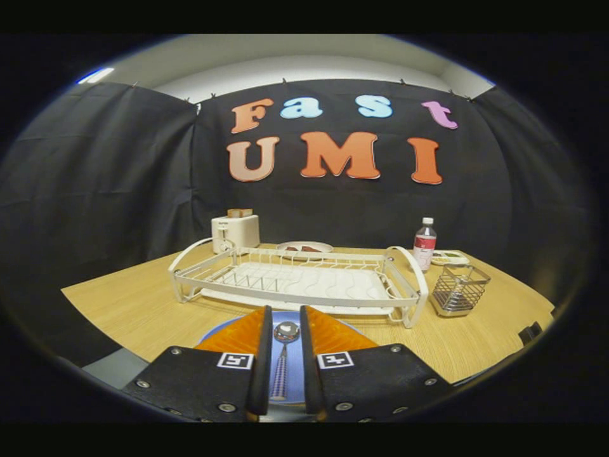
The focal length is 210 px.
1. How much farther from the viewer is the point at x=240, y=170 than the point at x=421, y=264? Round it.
40 cm
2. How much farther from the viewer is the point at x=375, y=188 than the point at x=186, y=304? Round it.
46 cm
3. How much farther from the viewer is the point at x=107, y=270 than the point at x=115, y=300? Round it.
30 cm
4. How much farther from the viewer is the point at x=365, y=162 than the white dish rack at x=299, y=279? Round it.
32 cm
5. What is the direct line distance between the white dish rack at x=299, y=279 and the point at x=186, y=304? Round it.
26 cm
